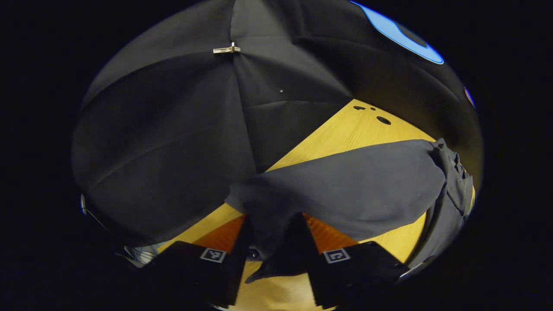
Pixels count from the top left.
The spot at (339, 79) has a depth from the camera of 40.3 cm.
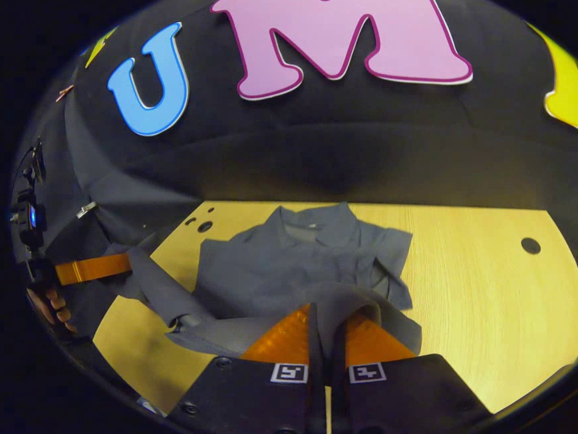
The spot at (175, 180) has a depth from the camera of 60.3 cm.
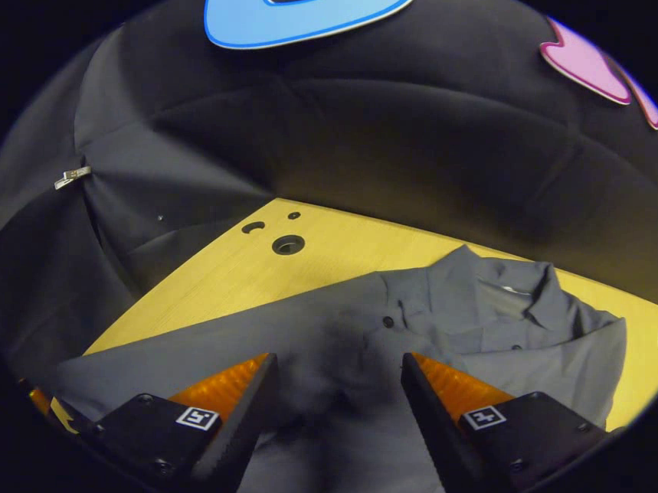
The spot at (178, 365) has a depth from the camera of 22.0 cm.
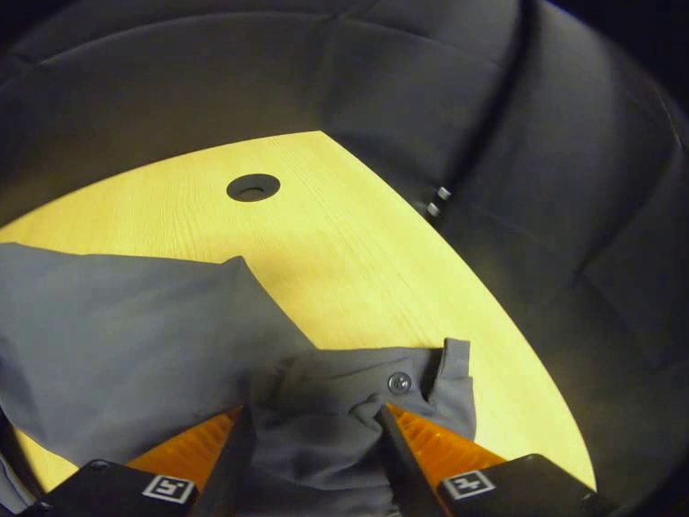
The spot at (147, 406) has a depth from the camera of 11.1 cm.
